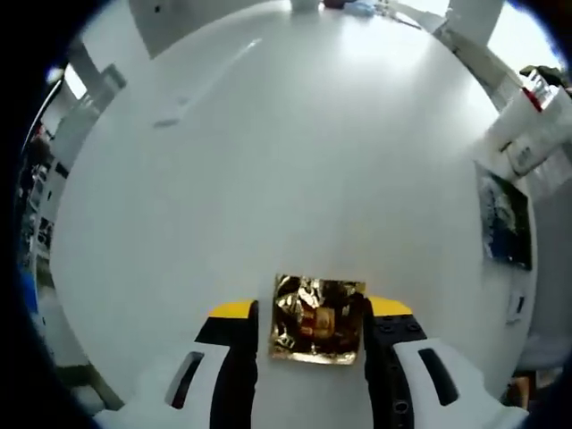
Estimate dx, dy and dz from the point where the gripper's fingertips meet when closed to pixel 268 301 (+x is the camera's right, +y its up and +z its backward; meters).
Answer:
(-0.022, -0.006, 0.002)

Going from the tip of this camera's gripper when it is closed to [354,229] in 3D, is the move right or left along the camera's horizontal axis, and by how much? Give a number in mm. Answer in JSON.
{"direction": "right", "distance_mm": 39}

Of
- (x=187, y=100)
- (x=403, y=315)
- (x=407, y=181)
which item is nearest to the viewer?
(x=403, y=315)

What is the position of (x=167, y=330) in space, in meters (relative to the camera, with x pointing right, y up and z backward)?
(-0.119, -0.096, -0.112)

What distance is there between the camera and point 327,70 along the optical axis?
202 millimetres

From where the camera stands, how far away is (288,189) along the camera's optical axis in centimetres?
14.7

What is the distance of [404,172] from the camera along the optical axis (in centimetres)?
15.0

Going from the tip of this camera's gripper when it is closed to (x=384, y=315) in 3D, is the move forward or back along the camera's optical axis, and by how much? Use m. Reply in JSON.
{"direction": "back", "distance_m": 0.045}

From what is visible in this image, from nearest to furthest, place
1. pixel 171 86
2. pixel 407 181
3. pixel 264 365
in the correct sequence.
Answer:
pixel 264 365 → pixel 407 181 → pixel 171 86

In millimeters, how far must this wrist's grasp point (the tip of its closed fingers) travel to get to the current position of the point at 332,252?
37

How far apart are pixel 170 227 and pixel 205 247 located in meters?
0.045

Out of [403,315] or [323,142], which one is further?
[323,142]

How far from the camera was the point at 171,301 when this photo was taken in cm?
12.0

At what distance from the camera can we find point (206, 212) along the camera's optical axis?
5.63 inches

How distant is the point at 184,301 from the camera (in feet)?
0.397

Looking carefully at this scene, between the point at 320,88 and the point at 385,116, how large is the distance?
84mm

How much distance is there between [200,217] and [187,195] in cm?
3.0

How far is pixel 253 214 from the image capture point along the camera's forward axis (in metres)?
0.141

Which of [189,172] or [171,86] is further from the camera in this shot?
[171,86]

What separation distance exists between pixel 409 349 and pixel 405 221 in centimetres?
10.6

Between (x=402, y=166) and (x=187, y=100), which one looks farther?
(x=187, y=100)

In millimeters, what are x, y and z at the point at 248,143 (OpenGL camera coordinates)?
(-53, 72, -162)

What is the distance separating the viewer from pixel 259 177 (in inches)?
5.93

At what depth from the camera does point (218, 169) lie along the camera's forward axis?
15.5 cm

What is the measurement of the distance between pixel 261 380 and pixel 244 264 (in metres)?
0.093

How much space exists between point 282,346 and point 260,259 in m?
0.065

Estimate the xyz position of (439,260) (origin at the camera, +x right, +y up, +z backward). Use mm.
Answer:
(112, -33, -126)
